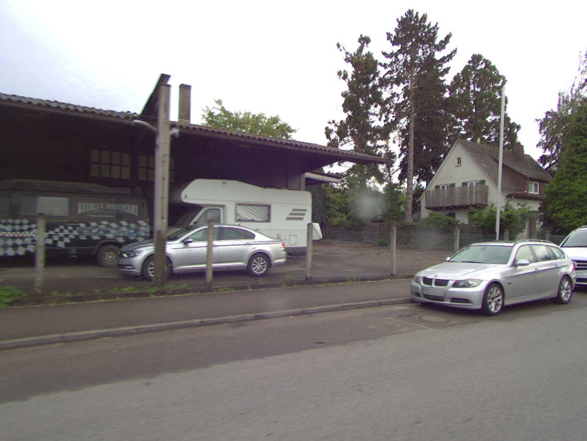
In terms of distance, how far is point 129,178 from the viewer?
44.7 feet

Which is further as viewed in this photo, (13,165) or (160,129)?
(13,165)

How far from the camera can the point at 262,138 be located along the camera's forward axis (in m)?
10.9

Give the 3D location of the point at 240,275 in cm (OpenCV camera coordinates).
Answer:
(-144, 144, 997)

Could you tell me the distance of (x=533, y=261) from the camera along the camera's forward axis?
26.6 ft

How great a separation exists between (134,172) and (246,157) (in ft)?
15.1

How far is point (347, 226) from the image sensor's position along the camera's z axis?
37542mm

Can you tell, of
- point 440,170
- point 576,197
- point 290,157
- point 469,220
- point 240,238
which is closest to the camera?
point 240,238

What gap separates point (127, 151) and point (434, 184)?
98.6 ft

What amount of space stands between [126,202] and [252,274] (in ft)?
16.4

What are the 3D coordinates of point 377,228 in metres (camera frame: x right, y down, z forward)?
(7.95, 0.79, 35.02)

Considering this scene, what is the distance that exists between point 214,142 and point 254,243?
4.39 m

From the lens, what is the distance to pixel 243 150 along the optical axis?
15.9 m

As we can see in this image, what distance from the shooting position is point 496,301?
7.34 meters

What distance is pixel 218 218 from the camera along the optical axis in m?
12.3

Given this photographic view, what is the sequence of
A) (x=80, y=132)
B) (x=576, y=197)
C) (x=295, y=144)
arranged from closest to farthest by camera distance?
1. (x=295, y=144)
2. (x=80, y=132)
3. (x=576, y=197)

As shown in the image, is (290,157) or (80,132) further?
(290,157)

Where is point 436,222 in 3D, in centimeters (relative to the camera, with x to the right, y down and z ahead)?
(1190, 14, 3092)

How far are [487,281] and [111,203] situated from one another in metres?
10.2

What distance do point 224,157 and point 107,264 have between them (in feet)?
21.3

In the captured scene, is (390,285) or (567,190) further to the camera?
(567,190)

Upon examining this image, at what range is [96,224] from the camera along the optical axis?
35.6 ft

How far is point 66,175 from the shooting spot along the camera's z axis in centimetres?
1263
